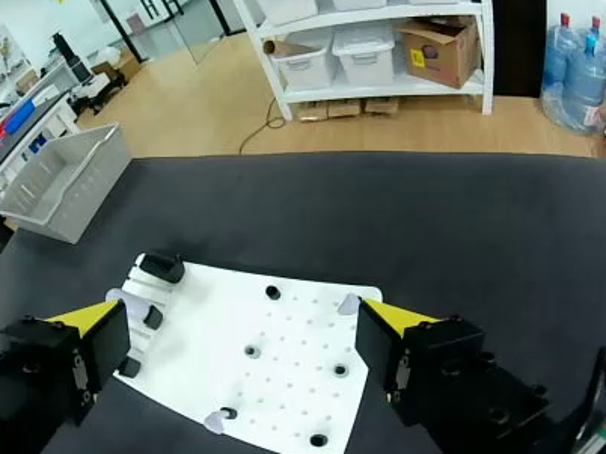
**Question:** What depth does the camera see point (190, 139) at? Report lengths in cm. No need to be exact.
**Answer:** I'd estimate 198 cm.

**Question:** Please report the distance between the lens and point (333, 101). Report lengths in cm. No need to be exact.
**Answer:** About 171 cm from the camera.

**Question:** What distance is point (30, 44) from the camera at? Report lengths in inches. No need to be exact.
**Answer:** It's 102 in away.

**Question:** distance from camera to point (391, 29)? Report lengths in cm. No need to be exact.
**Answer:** It's roughly 133 cm from the lens.

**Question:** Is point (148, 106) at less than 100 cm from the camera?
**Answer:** no

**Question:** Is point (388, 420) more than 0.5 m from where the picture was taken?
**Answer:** no

